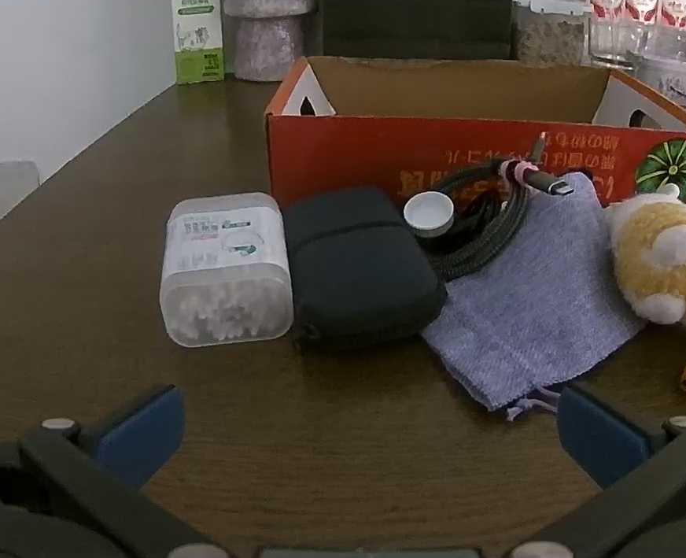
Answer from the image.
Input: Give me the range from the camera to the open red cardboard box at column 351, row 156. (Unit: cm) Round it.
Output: The camera is 38 cm from the open red cardboard box at column 351, row 156.
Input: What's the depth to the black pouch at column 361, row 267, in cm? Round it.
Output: That's 29 cm.
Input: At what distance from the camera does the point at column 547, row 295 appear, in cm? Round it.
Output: The depth is 27 cm.
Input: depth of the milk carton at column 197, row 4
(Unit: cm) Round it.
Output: Depth: 75 cm.
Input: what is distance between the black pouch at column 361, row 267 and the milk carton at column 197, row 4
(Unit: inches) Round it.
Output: It's about 25 in.
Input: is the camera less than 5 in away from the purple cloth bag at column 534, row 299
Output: No.
